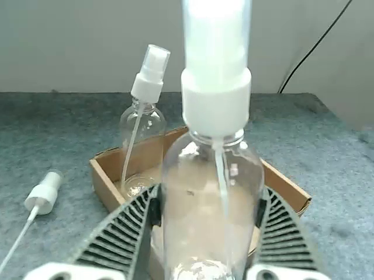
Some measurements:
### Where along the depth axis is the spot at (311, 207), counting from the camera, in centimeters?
30.4

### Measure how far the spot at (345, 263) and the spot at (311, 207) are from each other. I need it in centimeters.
6.8

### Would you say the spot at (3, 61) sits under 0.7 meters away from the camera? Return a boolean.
True

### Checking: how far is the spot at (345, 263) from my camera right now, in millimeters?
251

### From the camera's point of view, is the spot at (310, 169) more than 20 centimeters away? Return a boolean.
True

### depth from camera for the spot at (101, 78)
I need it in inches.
16.9

